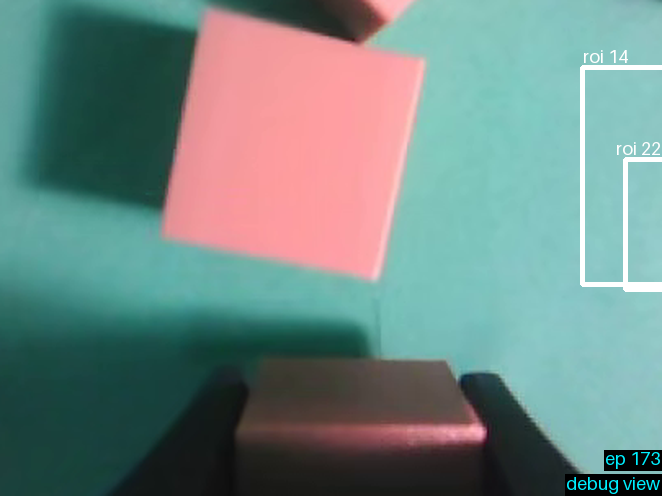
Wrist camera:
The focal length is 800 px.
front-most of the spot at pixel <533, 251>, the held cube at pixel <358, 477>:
held cube at pixel <358, 477>
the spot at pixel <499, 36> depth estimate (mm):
135
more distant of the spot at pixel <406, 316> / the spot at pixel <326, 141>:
spot at pixel <406, 316>
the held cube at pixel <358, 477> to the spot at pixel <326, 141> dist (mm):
42
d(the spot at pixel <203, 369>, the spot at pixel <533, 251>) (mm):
60
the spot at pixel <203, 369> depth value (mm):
137
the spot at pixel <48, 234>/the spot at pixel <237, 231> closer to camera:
spot at pixel <237, 231>
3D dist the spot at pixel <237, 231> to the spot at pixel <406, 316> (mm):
45
